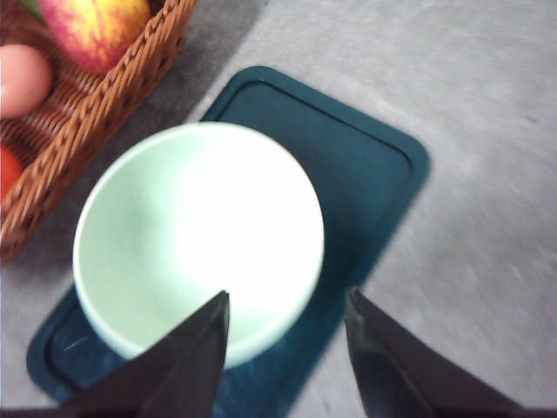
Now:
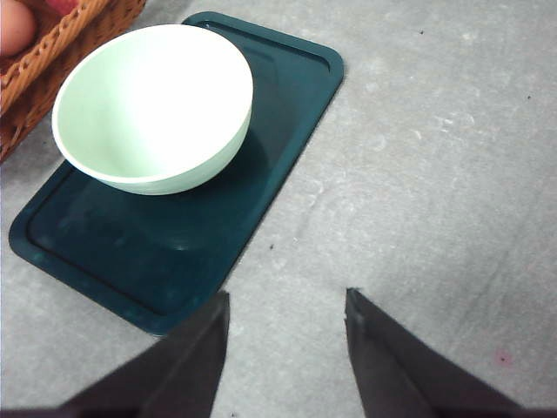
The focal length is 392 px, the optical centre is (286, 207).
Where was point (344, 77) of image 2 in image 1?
[427, 178]
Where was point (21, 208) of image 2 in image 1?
[40, 317]
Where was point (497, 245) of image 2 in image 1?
out of view
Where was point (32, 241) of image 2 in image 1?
[53, 368]
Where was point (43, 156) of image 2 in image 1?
[64, 249]
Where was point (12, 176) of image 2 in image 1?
[30, 272]
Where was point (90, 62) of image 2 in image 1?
[121, 172]
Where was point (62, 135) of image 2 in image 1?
[87, 281]
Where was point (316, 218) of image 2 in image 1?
hidden
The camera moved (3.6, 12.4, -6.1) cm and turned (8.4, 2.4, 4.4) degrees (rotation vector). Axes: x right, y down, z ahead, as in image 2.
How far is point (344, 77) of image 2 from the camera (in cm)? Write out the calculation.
In image 1: (427, 178)
Lens distortion: small
With the camera's turn undone = (427, 178) rotated by (-8.4, -2.4, -4.4) degrees = (408, 226)
Shift in y = 226 − 77 = 149 px
Pixels from centre = 226 − 207 = 19 px
Depth = (focal length × move down − pixels from centre × move ahead) ÷ shift = (392 × 12.4 − 19 × (-6.1)) ÷ 149 = (4860.8 − (-115.9)) ÷ 149 = 4976.7 ÷ 149 = 33.4 cm
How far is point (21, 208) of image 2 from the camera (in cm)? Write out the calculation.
In image 1: (40, 317)
Lens distortion: small
With the camera's turn undone = (40, 317) rotated by (-8.4, -2.4, -4.4) degrees = (13, 408)
Shift in y = 408 − 208 = 200 px
Pixels from centre = 408 − 207 = 201 px
Depth = (focal length × move down − pixels from centre × move ahead) ÷ shift = (392 × 12.4 − 201 × (-6.1)) ÷ 200 = (4860.8 − (-1226.1)) ÷ 200 = 6086.9 ÷ 200 = 30.4 cm
